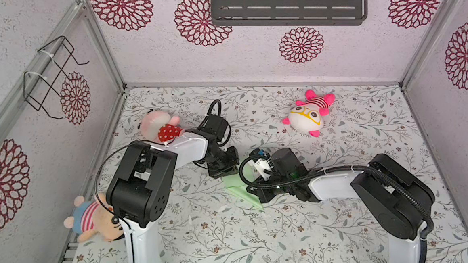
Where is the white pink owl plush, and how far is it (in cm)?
(307, 117), 102.8 cm
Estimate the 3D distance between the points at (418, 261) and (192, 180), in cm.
64.3
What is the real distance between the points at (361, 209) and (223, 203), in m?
0.419
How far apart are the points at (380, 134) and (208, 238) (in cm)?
69.0
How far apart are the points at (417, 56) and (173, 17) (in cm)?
92.9
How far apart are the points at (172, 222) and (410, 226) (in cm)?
64.1
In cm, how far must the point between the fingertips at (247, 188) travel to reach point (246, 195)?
2.2
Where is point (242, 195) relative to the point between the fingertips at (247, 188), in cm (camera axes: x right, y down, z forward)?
-1.6, 1.7, -1.8
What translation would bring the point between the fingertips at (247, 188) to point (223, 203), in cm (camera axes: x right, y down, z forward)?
-7.5, 3.8, -1.9
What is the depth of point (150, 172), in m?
0.579
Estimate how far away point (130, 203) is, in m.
0.521
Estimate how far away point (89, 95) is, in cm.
105.5
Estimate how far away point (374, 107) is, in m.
1.174
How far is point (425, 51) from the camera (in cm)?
113.0
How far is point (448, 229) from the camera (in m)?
0.871
